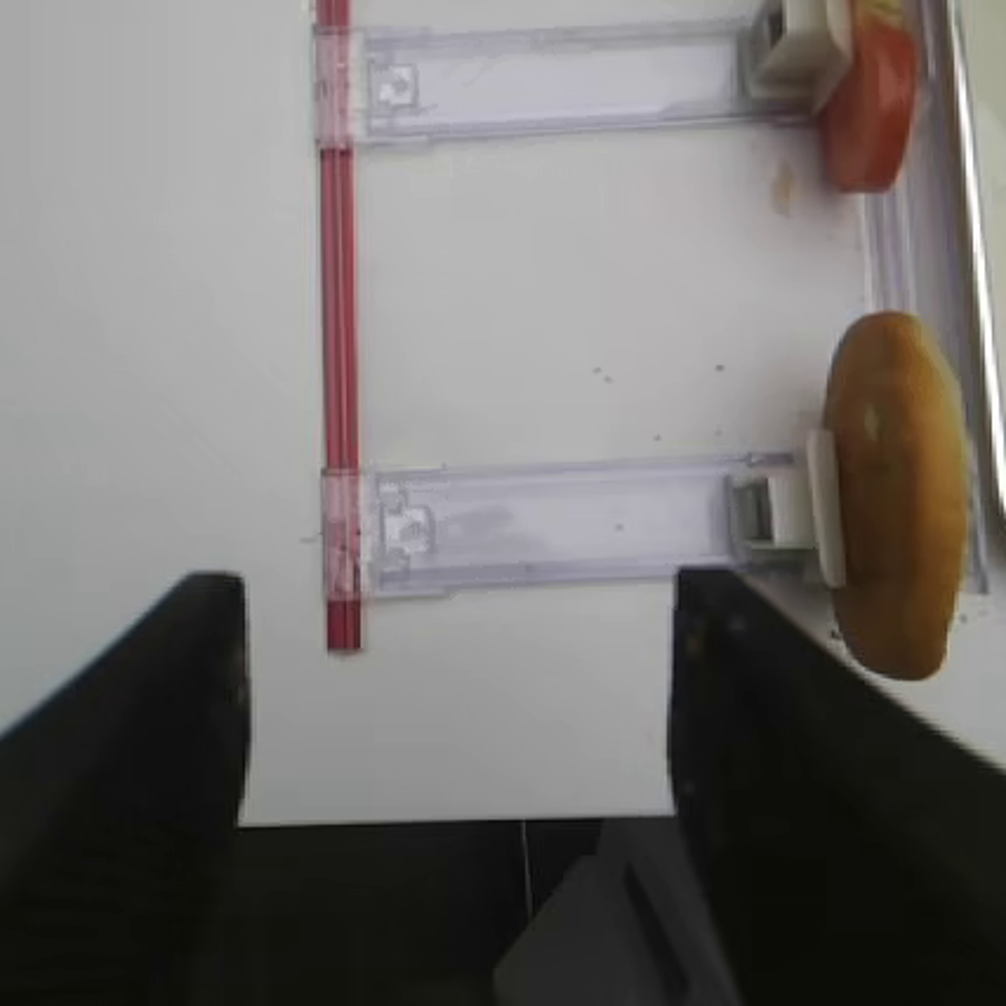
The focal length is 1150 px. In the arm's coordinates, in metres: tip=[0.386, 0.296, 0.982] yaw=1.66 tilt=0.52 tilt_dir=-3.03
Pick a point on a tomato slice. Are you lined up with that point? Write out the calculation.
Tomato slice: pixel (865, 116)
Going straight down, the gripper lands at: (463, 592)
Error right in the picture ≈ 0.107 m
Error up in the picture ≈ 0.124 m
Picture right, in the arm's axes = (cos(yaw), sin(yaw)) = (cos(1.66), sin(1.66)) = (-0.089, 0.996)
Picture up, in the arm's axes = (-sin(yaw), cos(yaw)) = (-0.996, -0.089)
Move = error right * picture right + error up * picture up = 0.107 * (-0.089, 0.996) + 0.124 * (-0.996, -0.089) = (-0.133, 0.096) m
Target = tip + move = (0.386, 0.296) + (-0.133, 0.096) = (0.253, 0.392) m
Length of the move = sqrt((-0.133)^2 + 0.096^2) = 0.164 m
Lined up (within 0.02 m)? 0.164 >= 0.02, so no
